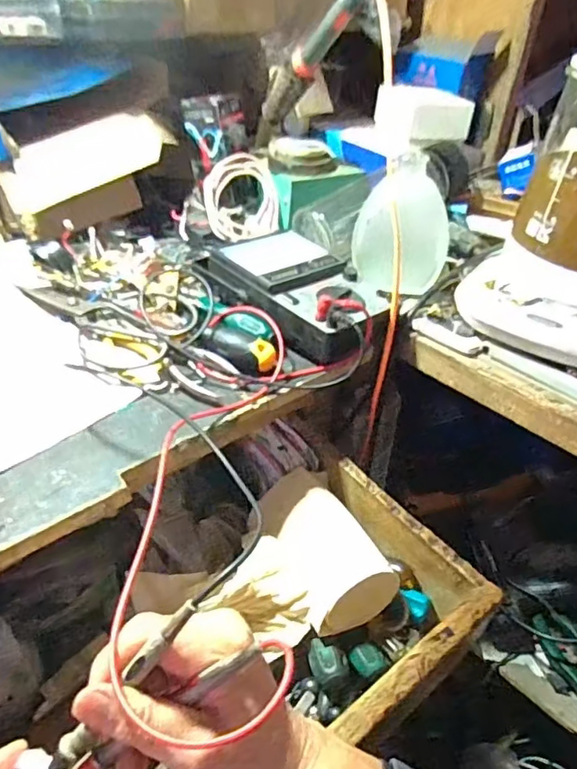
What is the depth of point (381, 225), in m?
0.533
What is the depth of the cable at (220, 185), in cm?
66.7
